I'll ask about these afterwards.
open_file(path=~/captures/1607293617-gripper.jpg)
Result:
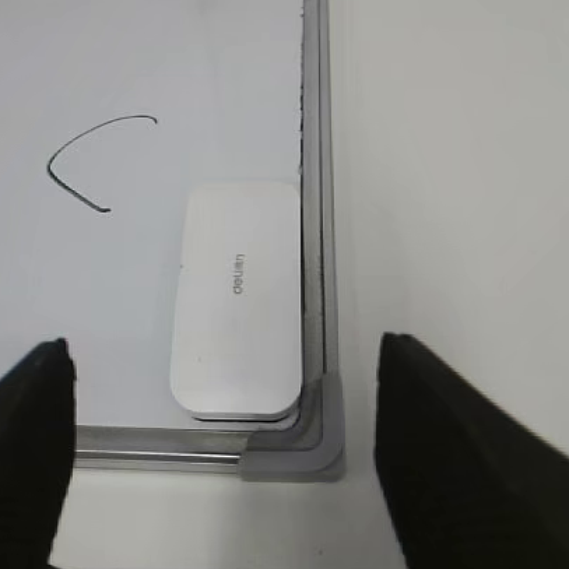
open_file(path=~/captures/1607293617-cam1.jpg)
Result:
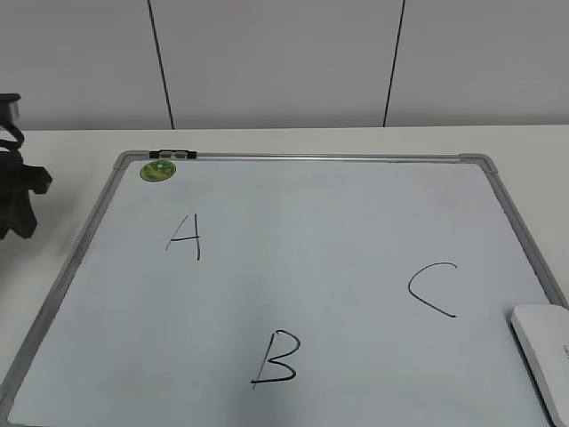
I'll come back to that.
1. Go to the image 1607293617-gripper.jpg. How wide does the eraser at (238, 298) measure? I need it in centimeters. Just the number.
6.5
